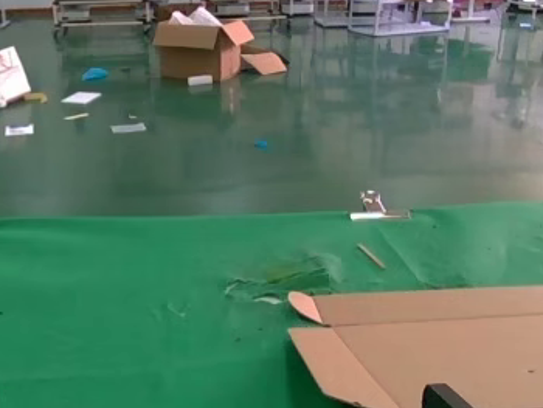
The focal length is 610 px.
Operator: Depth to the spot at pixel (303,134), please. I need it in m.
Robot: About 3.267 metres.
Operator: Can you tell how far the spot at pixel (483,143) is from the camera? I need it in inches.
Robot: About 127.1 inches.
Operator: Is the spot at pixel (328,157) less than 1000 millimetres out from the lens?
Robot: No.
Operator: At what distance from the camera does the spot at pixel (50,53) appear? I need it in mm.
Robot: About 4780 millimetres.
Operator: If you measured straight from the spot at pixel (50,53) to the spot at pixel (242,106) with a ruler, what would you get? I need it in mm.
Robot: About 2087 millimetres.
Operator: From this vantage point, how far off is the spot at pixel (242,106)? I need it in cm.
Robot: About 367.8 centimetres.
